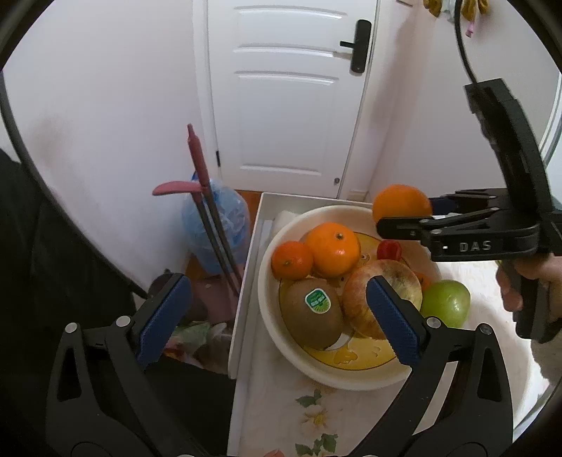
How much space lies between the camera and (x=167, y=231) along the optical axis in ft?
2.703

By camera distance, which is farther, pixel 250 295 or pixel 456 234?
pixel 250 295

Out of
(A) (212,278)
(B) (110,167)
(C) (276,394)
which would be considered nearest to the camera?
(C) (276,394)

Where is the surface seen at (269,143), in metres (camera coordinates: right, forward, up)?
(-0.056, 1.131, 0.389)

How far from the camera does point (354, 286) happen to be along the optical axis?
0.154 metres

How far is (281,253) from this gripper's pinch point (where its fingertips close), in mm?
54

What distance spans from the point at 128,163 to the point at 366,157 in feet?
3.755

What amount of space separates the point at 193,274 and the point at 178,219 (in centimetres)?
27.3

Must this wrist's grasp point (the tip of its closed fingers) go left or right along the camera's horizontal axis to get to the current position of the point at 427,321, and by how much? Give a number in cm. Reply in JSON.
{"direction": "right", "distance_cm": 5.8}

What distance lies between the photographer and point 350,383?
12.0 centimetres

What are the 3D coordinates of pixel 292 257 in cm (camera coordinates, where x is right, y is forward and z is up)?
(1.0, 18.1, -3.6)

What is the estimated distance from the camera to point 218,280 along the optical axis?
921mm

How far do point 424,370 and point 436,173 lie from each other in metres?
0.786

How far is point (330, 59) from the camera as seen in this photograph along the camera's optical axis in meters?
0.764

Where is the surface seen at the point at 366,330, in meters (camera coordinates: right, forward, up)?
(0.066, 0.140, -0.089)

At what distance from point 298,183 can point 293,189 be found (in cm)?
6.0

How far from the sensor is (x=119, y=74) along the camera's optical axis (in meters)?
0.376

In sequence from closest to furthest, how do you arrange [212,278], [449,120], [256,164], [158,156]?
[449,120], [158,156], [212,278], [256,164]

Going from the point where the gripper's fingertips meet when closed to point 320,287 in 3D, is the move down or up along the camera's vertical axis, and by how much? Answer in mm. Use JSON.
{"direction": "down", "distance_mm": 24}

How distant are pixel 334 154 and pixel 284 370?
3.752 ft

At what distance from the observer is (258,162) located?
122.9 cm

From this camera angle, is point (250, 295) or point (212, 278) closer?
point (250, 295)

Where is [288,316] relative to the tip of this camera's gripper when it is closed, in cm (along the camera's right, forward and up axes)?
(0.7, 3.1, -4.8)

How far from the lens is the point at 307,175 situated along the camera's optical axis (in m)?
1.273

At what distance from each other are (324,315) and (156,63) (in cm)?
84.2

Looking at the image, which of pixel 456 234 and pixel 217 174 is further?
pixel 217 174

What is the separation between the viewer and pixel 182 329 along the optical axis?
1.762 ft
